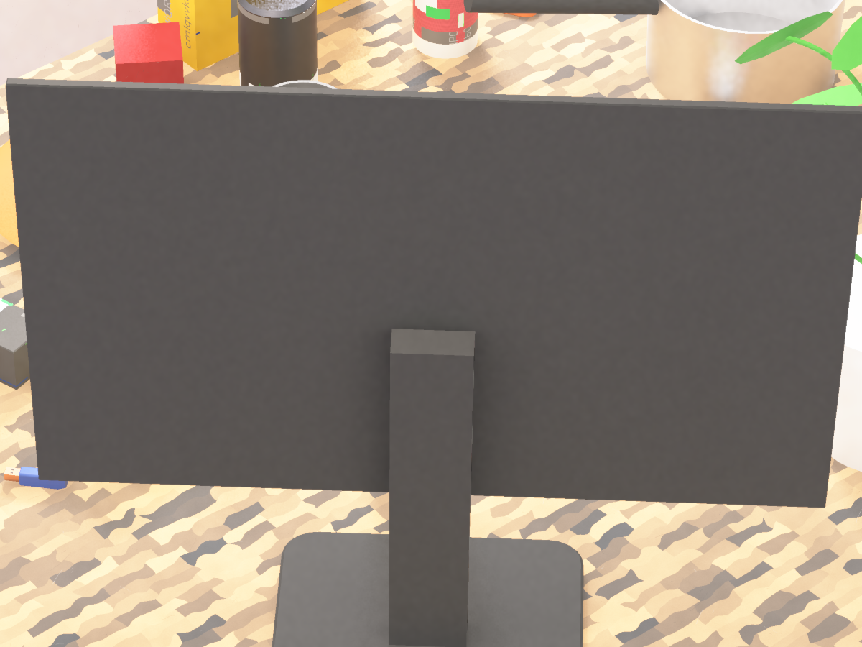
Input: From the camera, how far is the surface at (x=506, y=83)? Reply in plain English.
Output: The depth is 293 centimetres.
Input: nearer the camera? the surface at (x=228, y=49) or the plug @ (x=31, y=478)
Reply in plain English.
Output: Closer: the plug @ (x=31, y=478)
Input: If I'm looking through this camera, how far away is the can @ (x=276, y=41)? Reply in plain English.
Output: About 281 centimetres.
